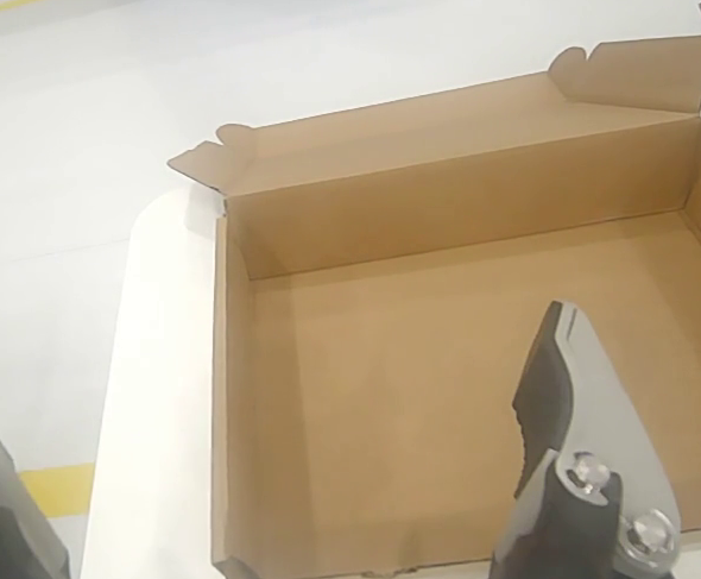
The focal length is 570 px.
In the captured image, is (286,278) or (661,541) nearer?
(661,541)

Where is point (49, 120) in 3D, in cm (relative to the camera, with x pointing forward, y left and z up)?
(194.8, 110.7, 62.6)

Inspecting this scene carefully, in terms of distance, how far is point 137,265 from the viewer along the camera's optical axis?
1.415ft

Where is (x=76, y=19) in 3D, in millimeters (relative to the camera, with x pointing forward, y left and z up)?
(2413, 1245, 1241)

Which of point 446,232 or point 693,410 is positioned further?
point 446,232

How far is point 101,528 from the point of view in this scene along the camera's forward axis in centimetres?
30.8

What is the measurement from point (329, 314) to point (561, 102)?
0.33 meters

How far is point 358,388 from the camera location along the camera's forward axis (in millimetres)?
357

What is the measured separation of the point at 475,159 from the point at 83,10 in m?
2.75

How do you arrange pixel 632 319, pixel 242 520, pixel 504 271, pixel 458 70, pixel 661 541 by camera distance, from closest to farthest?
pixel 661 541 < pixel 242 520 < pixel 632 319 < pixel 504 271 < pixel 458 70

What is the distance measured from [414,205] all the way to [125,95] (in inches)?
75.43

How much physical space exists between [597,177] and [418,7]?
191.3cm

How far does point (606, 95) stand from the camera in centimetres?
50.3

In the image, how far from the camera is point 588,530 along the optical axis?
0.08 metres

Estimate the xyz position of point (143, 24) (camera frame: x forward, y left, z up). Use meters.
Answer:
(2.293, 0.876, 1.133)

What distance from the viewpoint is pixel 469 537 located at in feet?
0.98

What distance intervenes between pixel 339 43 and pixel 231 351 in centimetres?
189.0

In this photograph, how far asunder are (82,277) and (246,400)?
1320 millimetres

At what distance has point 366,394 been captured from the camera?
353mm

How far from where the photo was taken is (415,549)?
298 millimetres

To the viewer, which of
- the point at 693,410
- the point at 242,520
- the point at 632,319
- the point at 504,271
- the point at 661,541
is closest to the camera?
the point at 661,541

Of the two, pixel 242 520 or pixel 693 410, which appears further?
pixel 693 410

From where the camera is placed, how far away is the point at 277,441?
1.107ft
